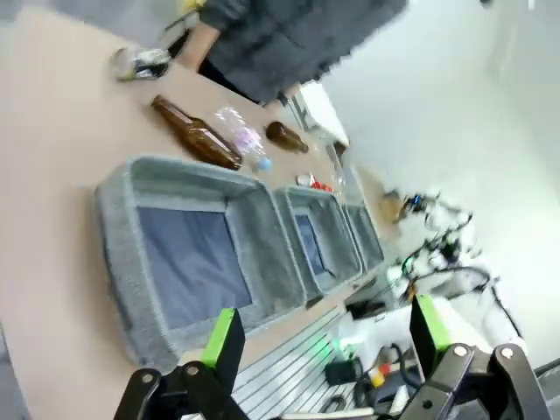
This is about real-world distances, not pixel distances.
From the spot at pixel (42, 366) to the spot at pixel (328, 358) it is 90 cm.
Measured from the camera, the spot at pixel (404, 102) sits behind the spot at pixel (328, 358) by 290 cm.
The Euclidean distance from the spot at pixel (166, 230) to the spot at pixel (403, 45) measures 363 cm.
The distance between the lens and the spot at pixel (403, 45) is 301 cm.
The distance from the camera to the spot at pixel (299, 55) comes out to 74 cm.
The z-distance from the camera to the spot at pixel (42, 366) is 21 cm.
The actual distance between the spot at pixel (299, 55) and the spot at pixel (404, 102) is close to 372 cm.
